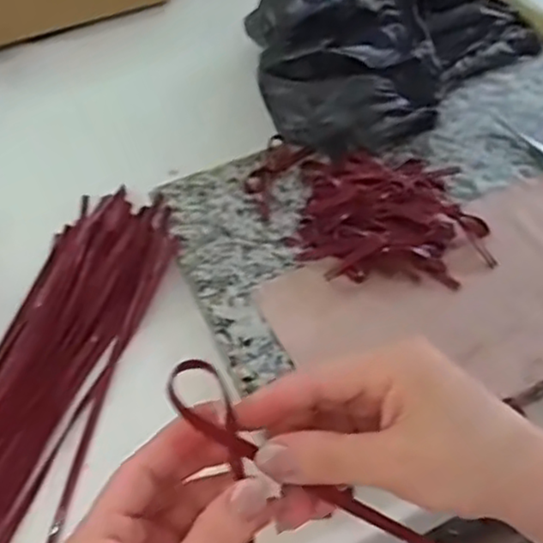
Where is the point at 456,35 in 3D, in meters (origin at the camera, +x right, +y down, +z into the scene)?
(0.166, -0.212, 0.645)

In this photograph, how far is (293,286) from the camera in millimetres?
498

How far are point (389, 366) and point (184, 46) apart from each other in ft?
1.601

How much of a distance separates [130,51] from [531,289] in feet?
1.456

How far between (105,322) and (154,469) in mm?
224

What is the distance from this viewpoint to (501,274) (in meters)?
0.499

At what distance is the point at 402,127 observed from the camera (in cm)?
54.0

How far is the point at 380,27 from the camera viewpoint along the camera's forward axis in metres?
0.677

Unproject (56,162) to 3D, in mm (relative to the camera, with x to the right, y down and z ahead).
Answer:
(-212, -107, 677)

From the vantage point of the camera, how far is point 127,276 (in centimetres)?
51.6

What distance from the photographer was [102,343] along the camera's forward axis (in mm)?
489

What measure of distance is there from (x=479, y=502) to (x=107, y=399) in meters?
0.279

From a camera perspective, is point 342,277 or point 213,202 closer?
point 342,277

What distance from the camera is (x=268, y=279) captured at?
0.503 m

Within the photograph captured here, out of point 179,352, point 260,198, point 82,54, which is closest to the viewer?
point 179,352

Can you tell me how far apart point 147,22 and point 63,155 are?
165mm

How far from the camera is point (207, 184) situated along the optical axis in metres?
0.565

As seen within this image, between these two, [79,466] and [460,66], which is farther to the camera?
[460,66]

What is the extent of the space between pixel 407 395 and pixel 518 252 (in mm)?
262

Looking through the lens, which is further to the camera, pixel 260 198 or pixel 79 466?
pixel 260 198

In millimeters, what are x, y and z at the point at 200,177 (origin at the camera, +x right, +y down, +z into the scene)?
(-59, -77, 570)

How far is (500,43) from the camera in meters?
0.634

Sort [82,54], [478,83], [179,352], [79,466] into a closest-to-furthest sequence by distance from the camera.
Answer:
[79,466] < [179,352] < [478,83] < [82,54]
